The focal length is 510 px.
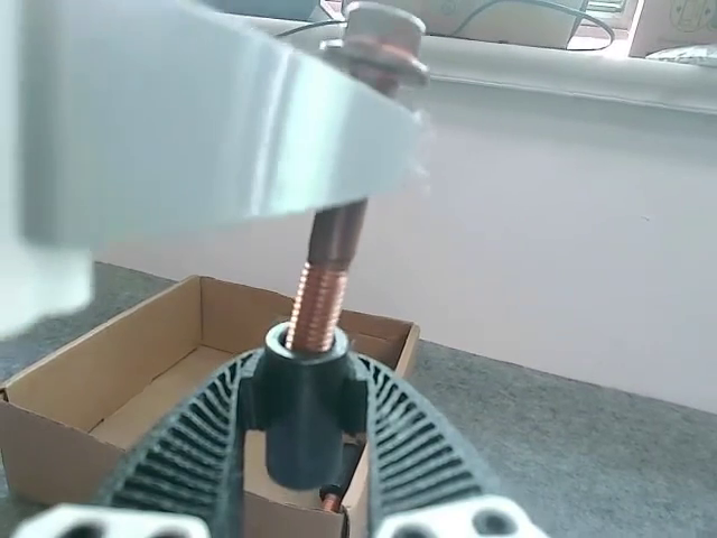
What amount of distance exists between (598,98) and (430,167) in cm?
13.4

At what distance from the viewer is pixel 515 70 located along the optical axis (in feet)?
1.242

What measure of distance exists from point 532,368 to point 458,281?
100 millimetres

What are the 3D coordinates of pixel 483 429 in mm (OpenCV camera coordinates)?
(95, 122, 366)

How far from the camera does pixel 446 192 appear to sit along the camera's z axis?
43.8 cm

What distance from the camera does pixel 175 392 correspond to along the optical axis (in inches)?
14.06

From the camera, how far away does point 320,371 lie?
106mm

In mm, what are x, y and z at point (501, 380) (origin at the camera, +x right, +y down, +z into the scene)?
(128, 102, 431)

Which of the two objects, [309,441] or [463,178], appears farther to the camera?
[463,178]

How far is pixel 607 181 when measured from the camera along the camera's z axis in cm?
39.7

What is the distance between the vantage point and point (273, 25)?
1.402ft

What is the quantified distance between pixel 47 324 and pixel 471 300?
0.368 metres

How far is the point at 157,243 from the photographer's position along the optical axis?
1.800 feet

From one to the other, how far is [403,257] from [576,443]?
0.658 feet

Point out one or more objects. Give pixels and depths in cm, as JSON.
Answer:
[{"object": "sleeve", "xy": [299, 433], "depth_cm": 11.0}]

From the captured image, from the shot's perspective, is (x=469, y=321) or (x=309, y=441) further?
(x=469, y=321)

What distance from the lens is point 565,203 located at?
411 mm

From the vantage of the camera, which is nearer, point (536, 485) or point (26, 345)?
point (536, 485)
